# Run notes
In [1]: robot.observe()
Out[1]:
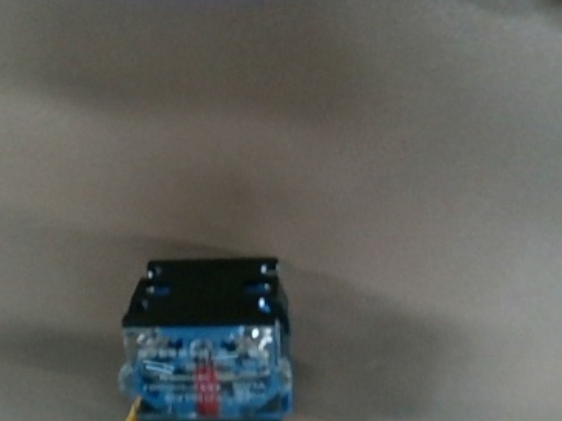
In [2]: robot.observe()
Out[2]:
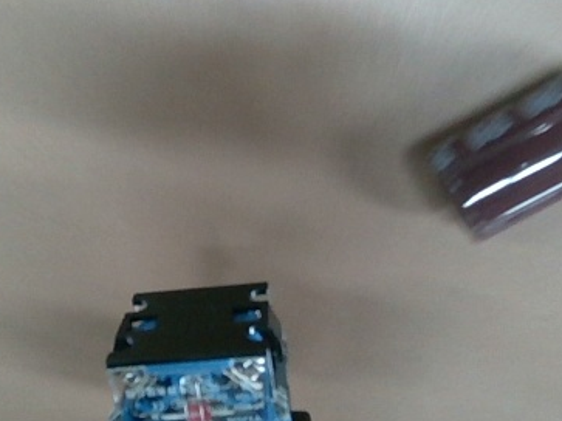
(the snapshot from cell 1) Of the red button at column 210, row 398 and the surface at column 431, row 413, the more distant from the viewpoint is the surface at column 431, row 413.
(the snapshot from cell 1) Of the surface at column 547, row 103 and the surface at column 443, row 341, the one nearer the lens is the surface at column 547, row 103.
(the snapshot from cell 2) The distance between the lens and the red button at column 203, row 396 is 13 cm.
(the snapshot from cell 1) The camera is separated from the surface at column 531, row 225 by 14 cm.
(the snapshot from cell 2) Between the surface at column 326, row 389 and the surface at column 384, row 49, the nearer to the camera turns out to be the surface at column 384, row 49.
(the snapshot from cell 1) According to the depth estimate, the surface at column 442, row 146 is 13 cm from the camera.
